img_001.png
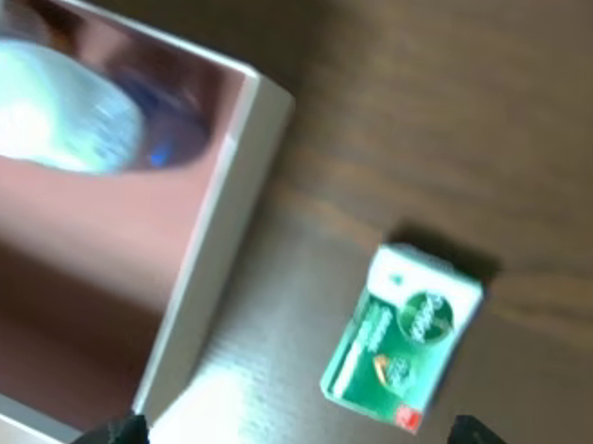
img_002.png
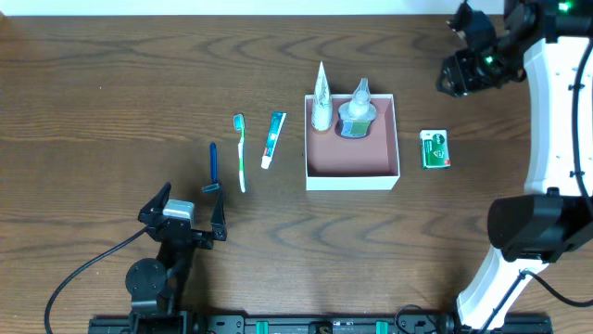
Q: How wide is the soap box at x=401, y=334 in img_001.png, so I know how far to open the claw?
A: 5.3 centimeters
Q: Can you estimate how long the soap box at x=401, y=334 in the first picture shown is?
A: 9.1 centimeters
